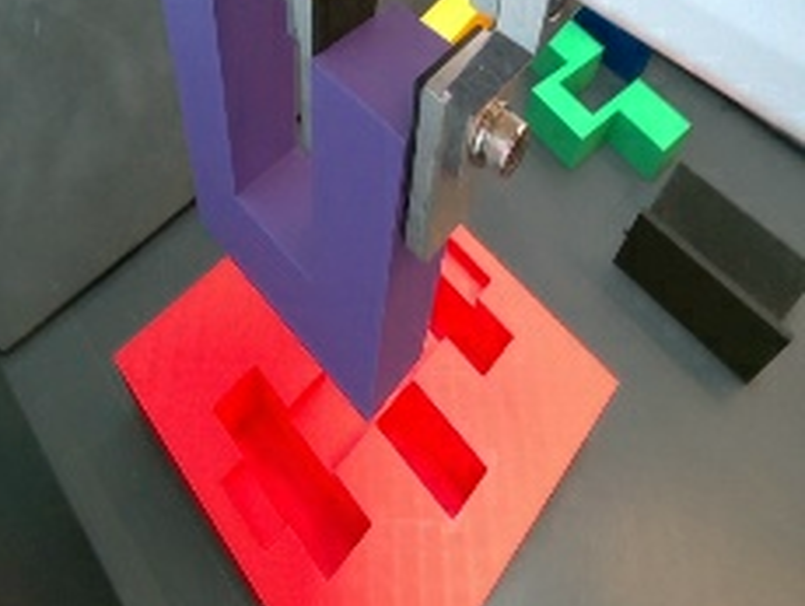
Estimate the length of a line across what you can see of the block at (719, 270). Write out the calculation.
Real size ≈ 9.2 cm
Edges: (678, 316), (760, 225)
Size in the image = √((760 − 678)² + (316 − 225)²) = 122 px
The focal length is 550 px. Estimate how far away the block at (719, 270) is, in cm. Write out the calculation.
Depth = focal length × real size ÷ size in the image = 550 × 9.2 ÷ 122 = 41.5 cm
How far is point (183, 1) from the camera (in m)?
0.170
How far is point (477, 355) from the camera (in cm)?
40.6
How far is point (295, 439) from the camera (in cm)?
35.1
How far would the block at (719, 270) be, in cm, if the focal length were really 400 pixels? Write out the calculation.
Depth = focal length × real size ÷ size in the image = 400 × 9.2 ÷ 122 = 30.2 cm
